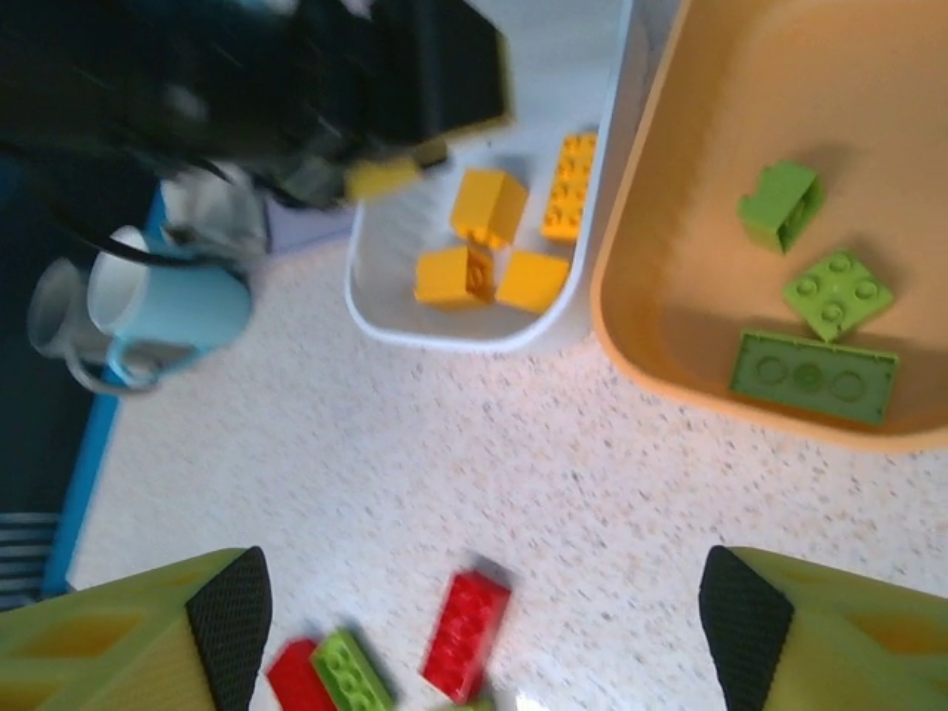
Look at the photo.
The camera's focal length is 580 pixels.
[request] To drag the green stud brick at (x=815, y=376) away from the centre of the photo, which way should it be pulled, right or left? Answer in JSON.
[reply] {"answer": "right"}
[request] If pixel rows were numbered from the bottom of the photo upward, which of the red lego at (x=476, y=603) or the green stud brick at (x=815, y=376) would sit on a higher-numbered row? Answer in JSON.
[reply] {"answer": "the green stud brick"}
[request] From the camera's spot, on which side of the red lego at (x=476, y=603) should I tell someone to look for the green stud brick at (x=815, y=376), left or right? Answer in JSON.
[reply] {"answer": "right"}
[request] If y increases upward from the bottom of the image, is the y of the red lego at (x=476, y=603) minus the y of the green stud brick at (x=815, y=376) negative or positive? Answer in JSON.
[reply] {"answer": "negative"}
